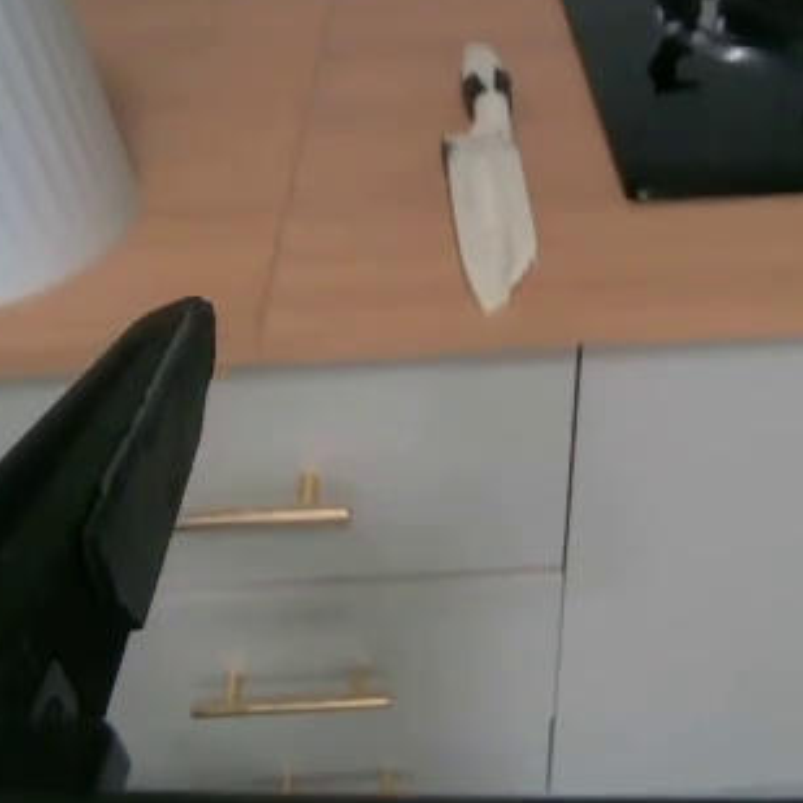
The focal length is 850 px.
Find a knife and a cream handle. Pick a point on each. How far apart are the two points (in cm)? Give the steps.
Knife: at (484, 157), depth ~ 47.2 cm
Cream handle: at (310, 515), depth ~ 48.0 cm
Difference across the image ~ 22.4 cm
Depth difference = 48.0 - 47.2 = 0.8 cm
Distance = sqrt(difference across the image**2 + depth difference**2) = sqrt(22.4**2 + 0.8**2) = 22.4 cm
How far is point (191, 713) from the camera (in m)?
0.69
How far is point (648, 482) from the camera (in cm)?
50.0
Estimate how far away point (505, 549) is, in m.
0.54
